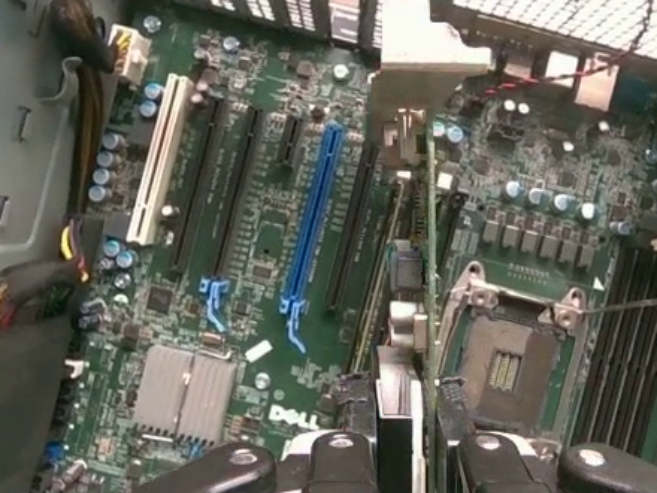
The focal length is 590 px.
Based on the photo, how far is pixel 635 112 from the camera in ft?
0.98

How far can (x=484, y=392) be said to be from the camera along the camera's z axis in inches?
11.92

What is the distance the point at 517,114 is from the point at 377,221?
0.300 feet

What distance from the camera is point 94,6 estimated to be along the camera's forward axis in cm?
28.2

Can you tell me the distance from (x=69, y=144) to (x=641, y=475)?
0.920 feet

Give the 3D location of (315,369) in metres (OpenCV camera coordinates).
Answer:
(-0.006, 0.063, 0.307)

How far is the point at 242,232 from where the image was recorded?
307 millimetres

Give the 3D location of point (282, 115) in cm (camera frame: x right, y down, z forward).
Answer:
(-2.3, -6.8, 30.5)

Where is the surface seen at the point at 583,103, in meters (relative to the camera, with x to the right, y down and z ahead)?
(0.122, -0.068, 0.271)

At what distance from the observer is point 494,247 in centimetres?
30.2

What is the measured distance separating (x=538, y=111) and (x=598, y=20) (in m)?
0.06

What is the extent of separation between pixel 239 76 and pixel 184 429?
18.2cm

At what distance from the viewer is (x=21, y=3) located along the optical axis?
230 mm

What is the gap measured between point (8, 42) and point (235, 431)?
20.5 centimetres

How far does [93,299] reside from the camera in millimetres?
310

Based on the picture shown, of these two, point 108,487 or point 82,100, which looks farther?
point 108,487

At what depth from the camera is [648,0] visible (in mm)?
196

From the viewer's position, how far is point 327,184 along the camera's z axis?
0.30 meters

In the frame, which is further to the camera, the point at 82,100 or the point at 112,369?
the point at 112,369

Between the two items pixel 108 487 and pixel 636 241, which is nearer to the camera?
pixel 636 241

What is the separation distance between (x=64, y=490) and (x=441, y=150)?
0.853 feet
